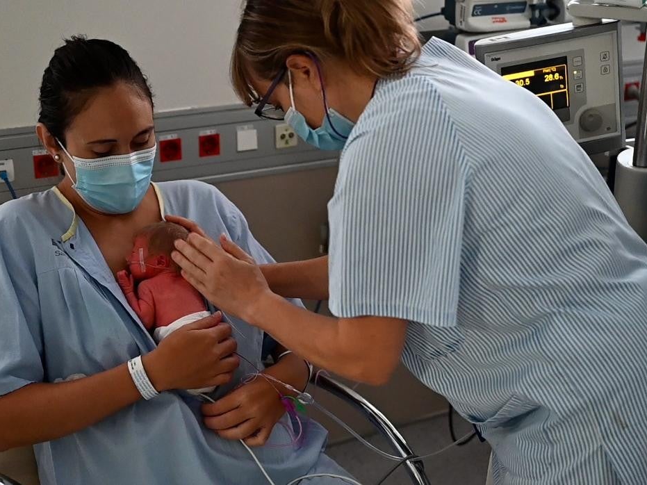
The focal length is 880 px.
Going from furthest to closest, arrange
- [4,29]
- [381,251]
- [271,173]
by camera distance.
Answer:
[271,173] → [4,29] → [381,251]

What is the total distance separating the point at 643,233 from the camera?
6.85 ft

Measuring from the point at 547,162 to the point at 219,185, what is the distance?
4.19 feet

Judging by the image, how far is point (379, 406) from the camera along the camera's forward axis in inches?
113

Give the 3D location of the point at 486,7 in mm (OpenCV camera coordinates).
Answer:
(427, -617, 2318)

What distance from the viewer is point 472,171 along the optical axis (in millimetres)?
1186

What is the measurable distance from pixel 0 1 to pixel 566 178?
54.8 inches

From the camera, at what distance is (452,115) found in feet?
3.94

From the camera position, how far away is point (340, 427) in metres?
2.81

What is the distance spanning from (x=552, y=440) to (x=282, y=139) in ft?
4.27

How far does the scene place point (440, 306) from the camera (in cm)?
117

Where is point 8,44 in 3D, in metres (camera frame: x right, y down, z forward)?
(-0.73, -0.46, 2.05)

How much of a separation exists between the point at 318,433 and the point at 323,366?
1.61 feet

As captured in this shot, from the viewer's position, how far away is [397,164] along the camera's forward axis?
3.82 feet

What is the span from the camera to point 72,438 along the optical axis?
5.19ft

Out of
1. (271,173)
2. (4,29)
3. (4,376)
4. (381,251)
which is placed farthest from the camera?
(271,173)

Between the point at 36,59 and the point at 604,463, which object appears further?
the point at 36,59

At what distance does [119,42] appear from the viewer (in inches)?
85.4

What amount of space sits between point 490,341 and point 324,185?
4.20 ft

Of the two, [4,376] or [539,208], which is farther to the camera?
[4,376]

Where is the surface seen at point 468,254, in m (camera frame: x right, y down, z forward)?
(0.20, 0.02, 1.24)

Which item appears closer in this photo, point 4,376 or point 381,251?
point 381,251

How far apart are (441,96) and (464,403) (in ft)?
1.64
